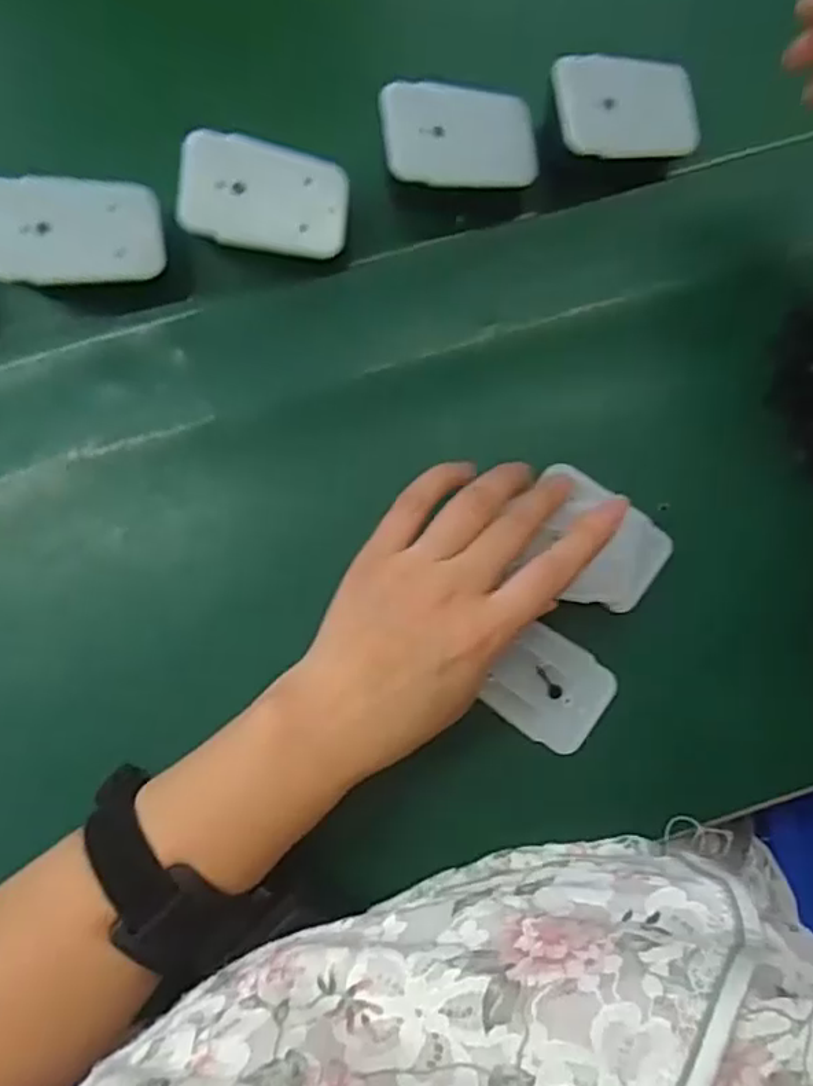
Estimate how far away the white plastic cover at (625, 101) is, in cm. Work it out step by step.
Edge pixels: (555, 104), (695, 104)
True size ≈ 6.3 cm
Size in the image = 695 - 555 = 140 px
Focal length ≈ 780 px
Depth = focal length * true size / size in the image = 780 * 6.3 / 140 = 35.1 cm
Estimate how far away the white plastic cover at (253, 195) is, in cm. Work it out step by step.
Edge pixels: (178, 182), (348, 208)
True size ≈ 7.5 cm
Size in the image = sqrt((348 - 178)^2 + (208 - 182)^2) = 172 px
Depth = focal length * true size / size in the image = 780 * 7.5 / 172 = 34.0 cm
